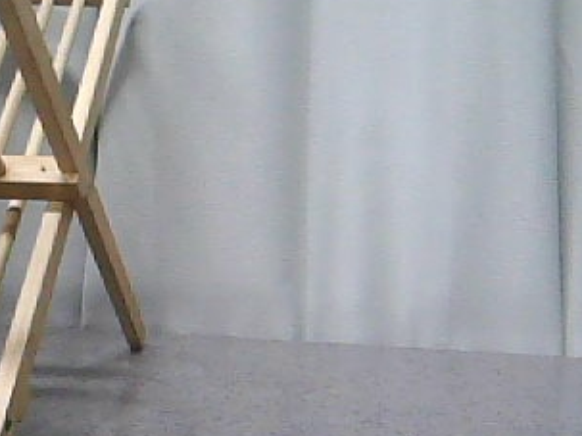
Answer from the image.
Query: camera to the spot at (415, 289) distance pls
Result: About 28.1 inches
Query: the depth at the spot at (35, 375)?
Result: About 24.5 inches
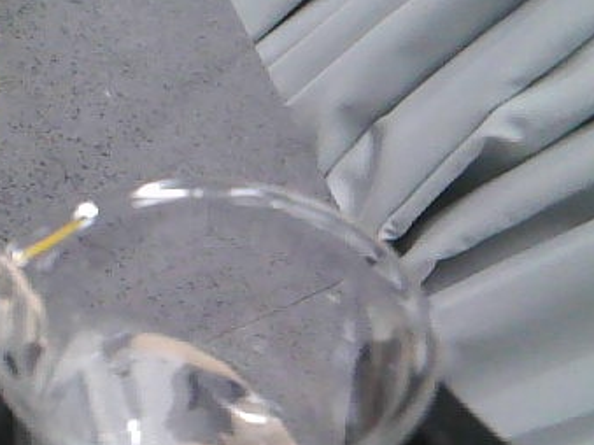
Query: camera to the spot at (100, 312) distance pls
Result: About 4.6 inches
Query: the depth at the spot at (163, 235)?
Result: About 4.5 inches
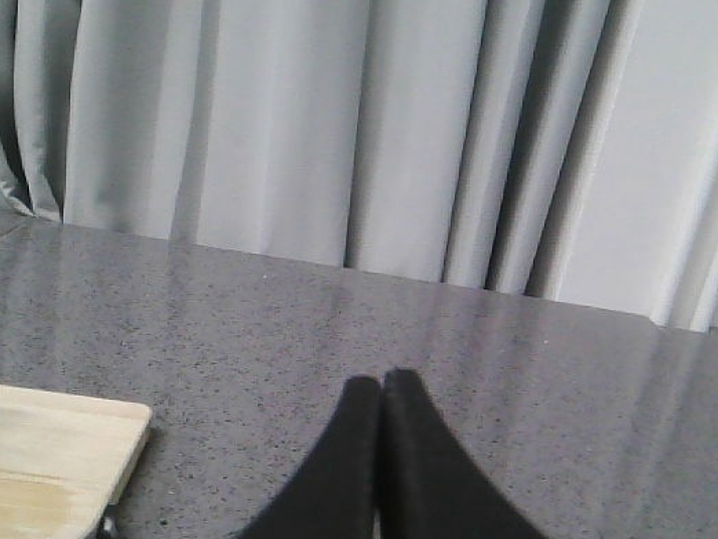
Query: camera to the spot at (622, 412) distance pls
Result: About 20.9 inches
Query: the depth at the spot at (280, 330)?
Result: About 22.3 inches
